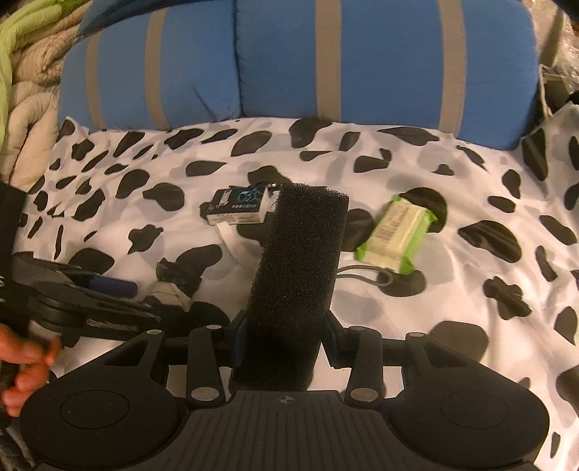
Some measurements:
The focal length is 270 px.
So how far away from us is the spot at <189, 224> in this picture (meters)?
0.349 meters.

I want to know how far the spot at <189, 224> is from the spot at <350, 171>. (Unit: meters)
0.232 meters.

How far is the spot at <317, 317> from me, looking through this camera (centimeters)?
12.5 centimeters.

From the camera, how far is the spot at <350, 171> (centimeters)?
35.9 centimeters.

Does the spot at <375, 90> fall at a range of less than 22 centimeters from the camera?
No.

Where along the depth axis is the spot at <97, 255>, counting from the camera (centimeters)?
32.2 centimeters.

